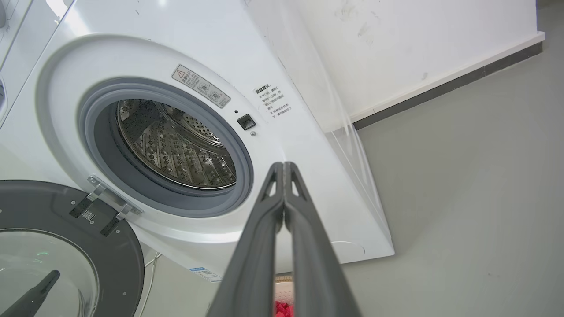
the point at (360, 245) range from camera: 50.0cm
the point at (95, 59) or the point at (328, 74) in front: The point at (95, 59)
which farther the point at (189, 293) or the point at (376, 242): The point at (189, 293)
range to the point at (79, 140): 42.0cm
